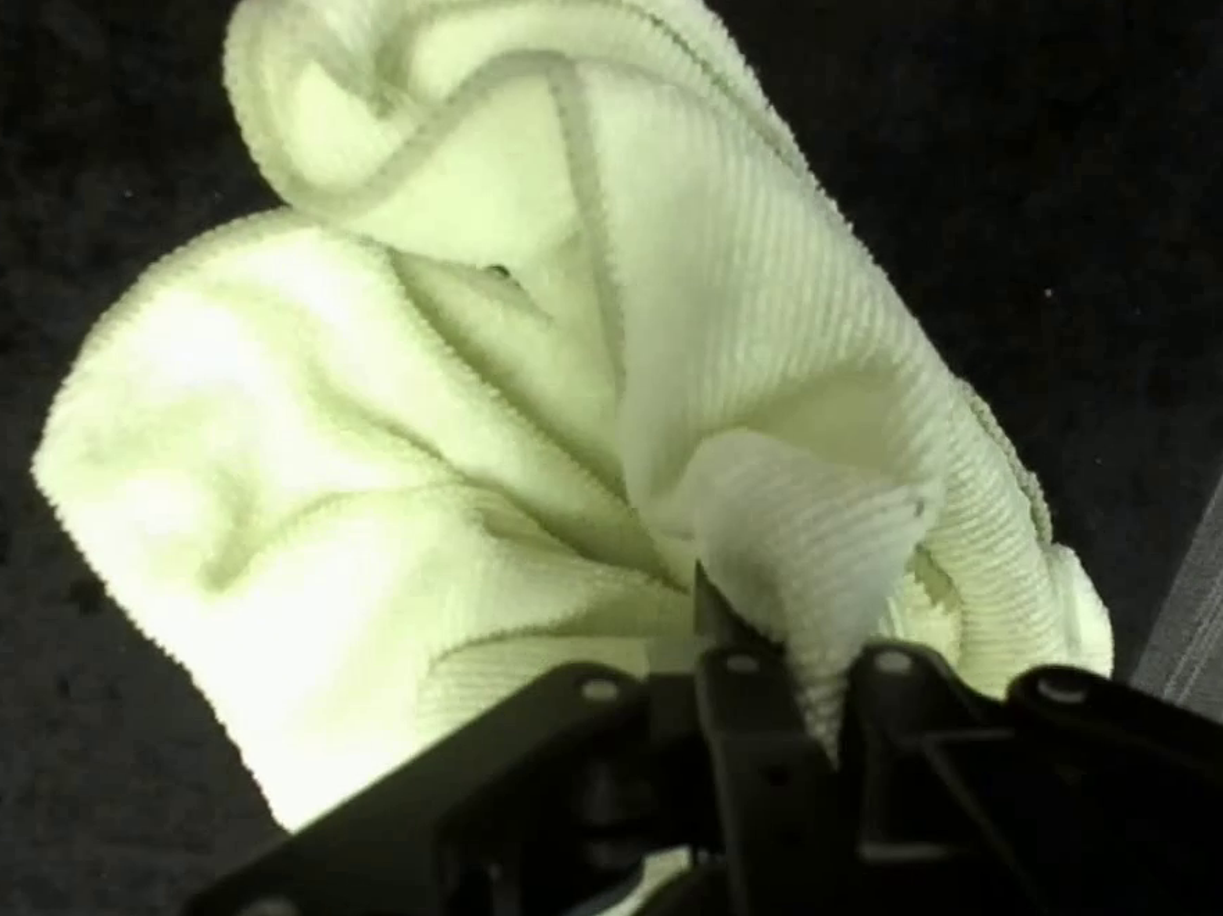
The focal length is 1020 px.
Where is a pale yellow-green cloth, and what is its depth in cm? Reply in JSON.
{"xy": [407, 455], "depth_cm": 18.9}
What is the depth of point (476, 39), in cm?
16.4
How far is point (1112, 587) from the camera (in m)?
0.245
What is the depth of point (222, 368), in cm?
18.9
